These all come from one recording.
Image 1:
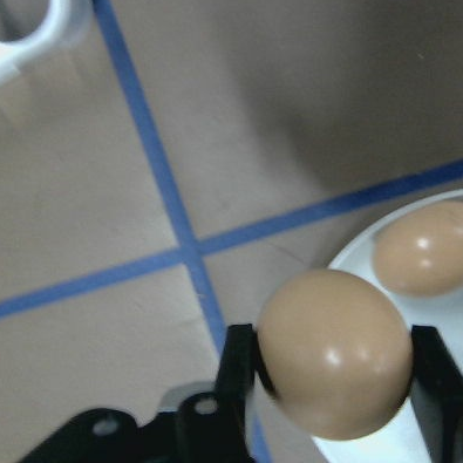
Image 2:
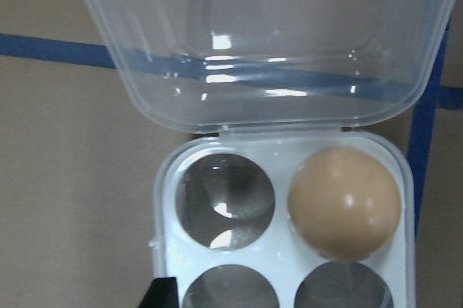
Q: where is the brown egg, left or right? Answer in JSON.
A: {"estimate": "right"}
